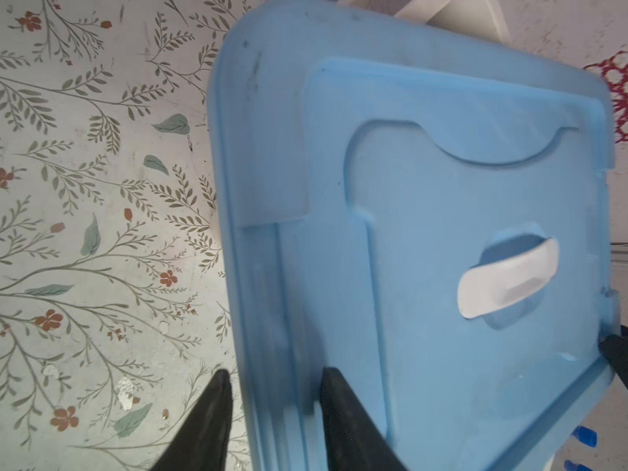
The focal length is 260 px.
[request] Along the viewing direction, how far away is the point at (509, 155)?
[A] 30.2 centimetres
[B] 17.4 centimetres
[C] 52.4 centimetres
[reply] B
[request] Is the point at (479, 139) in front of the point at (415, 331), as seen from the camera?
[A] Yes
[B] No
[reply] B
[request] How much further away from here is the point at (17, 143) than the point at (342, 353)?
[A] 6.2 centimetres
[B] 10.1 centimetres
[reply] A
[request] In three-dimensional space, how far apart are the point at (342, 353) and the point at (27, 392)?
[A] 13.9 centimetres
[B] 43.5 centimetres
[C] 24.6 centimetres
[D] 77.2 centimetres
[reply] C
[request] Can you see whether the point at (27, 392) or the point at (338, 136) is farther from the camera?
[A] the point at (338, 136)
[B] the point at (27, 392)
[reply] B
